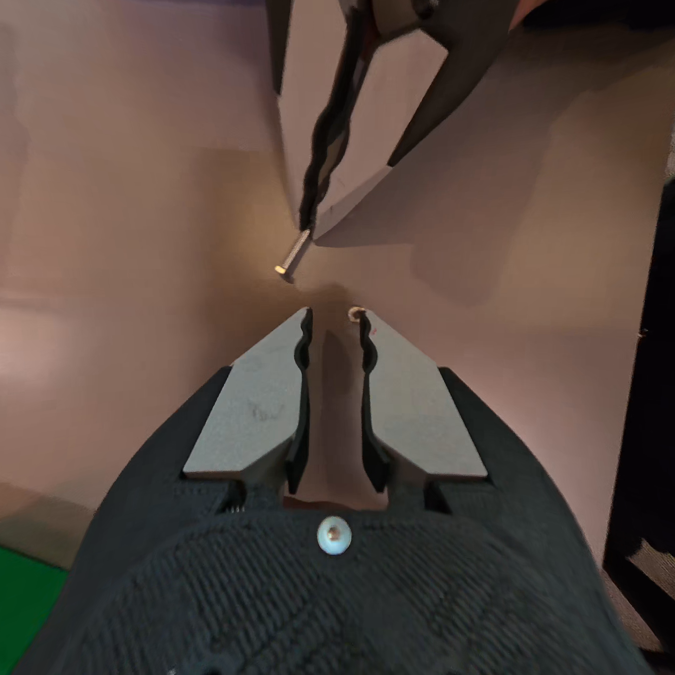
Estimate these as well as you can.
What's the distance to the spot at pixel (427, 412) from the camera position?
Answer: ~3.1 inches
Please report the distance between the lens and the spot at pixel (402, 177).
Answer: ~7.0 inches
Order the spot at pixel (562, 466) and the spot at pixel (297, 431) by distance to the camera: which is closest?
Answer: the spot at pixel (297, 431)
What distance is the spot at pixel (87, 268) from the camera at?
Answer: ~7.6 inches
The spot at pixel (507, 84) — depth?
Answer: ~6.8 inches
